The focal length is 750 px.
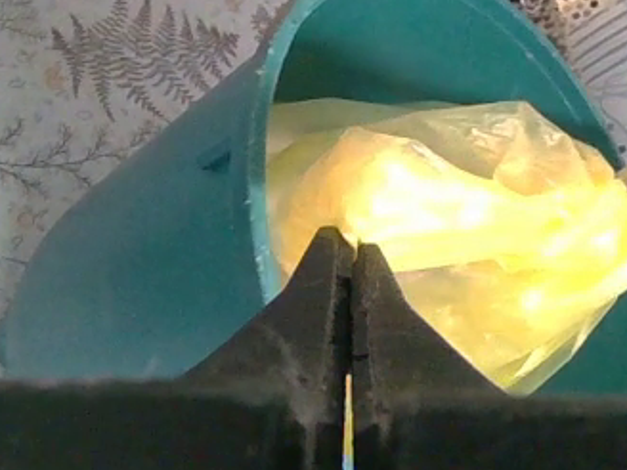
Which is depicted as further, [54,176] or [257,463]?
[54,176]

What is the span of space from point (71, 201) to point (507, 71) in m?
0.274

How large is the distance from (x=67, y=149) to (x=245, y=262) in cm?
31.4

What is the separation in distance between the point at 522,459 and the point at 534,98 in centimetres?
35.0

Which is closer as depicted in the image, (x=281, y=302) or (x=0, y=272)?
(x=281, y=302)

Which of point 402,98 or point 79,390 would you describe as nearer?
point 79,390

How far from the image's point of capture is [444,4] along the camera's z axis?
31.6 centimetres

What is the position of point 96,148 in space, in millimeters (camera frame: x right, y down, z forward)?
(-140, -57, 487)

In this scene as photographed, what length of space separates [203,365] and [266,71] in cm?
14.1

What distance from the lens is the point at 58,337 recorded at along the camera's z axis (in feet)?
1.050

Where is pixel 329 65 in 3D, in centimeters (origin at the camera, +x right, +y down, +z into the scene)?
(0.8, -8.0, 34.4)

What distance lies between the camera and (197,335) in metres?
0.225

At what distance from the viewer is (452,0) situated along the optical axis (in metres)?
0.316

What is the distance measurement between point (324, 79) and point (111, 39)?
0.741 ft

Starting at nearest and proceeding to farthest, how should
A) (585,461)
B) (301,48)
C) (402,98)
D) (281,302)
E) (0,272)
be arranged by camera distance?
(585,461) → (281,302) → (301,48) → (402,98) → (0,272)

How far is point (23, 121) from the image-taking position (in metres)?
0.458

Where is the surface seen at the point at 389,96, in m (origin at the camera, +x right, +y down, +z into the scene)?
(0.039, -0.072, 0.378)

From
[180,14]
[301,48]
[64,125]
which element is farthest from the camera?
[180,14]

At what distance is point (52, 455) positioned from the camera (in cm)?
3.4

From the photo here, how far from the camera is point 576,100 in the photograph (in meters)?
0.353

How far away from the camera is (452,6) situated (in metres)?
0.318

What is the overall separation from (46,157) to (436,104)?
0.244m

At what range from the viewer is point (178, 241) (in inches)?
9.22
